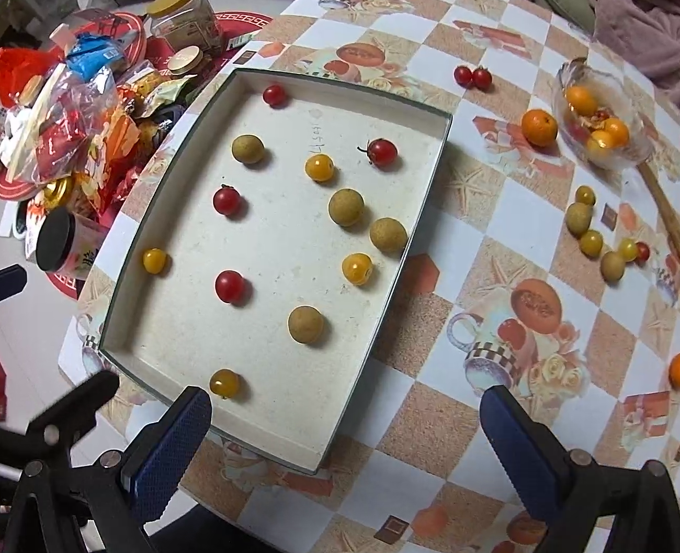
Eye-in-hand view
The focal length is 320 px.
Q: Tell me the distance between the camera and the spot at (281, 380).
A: 22.8 cm
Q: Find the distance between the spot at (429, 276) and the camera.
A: 23.6 cm
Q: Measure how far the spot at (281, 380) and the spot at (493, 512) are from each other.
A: 21.3 cm
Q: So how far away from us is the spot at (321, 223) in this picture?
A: 24.7 cm
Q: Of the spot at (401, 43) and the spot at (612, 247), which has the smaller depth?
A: The spot at (612, 247)
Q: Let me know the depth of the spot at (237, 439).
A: 19.5 cm
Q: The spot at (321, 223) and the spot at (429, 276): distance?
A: 9.2 cm
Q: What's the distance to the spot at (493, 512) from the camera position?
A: 19.4 cm
